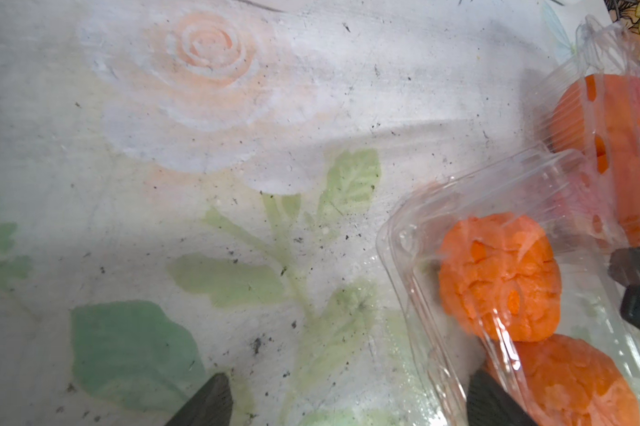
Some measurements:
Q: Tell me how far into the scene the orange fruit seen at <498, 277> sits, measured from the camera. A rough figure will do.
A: Roughly 0.15 metres from the viewpoint.
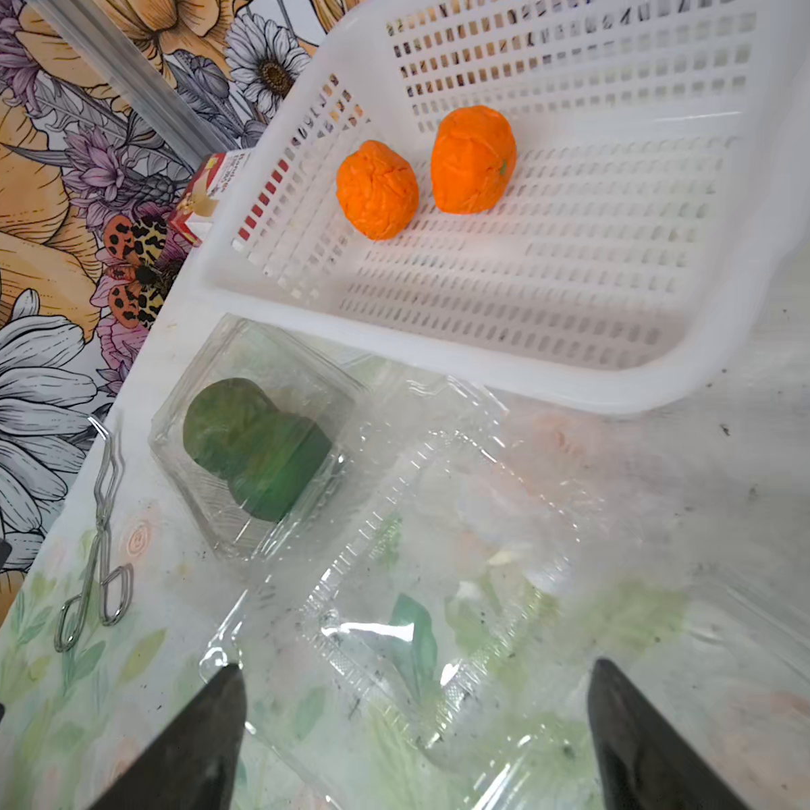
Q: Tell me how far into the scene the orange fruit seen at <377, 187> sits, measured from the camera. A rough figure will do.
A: Roughly 0.36 metres from the viewpoint.
